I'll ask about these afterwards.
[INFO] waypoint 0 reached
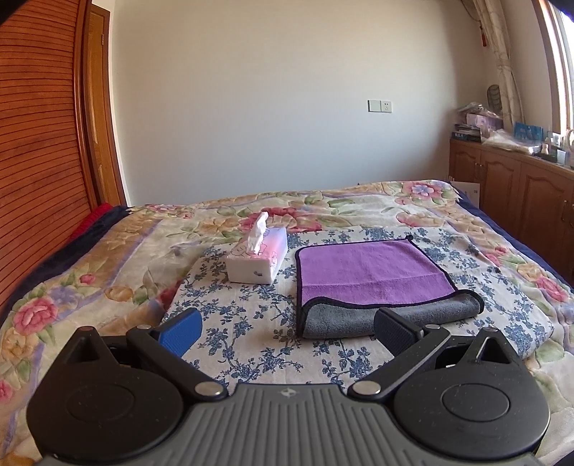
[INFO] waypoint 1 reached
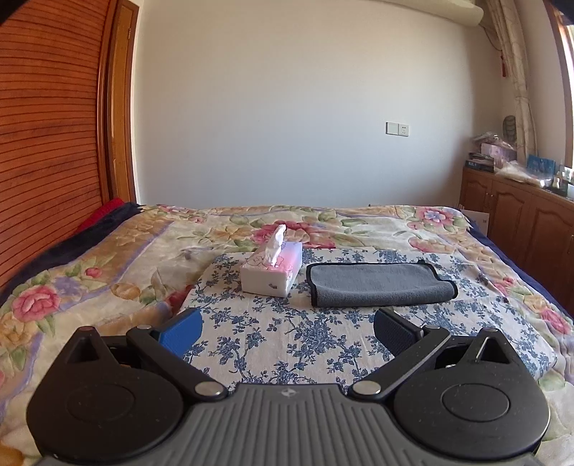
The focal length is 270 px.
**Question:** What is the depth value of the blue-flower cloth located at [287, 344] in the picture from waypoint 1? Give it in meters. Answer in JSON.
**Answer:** {"result_m": 0.37}

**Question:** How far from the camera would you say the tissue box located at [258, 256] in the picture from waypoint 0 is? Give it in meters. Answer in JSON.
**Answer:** {"result_m": 0.48}

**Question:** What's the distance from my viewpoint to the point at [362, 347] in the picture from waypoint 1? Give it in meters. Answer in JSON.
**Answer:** {"result_m": 0.36}

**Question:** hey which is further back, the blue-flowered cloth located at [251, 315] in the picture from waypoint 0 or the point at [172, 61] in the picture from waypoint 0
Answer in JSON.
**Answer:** {"result": "point at [172, 61] in the picture from waypoint 0"}

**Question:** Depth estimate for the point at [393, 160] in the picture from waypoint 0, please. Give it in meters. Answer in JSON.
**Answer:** {"result_m": 1.73}

